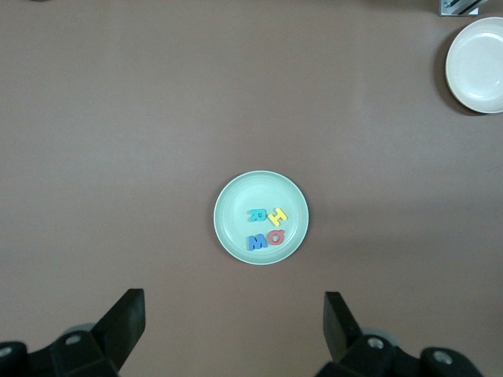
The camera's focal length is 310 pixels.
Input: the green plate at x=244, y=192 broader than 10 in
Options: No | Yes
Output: No
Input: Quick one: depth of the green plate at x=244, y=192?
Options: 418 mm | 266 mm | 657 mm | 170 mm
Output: 657 mm
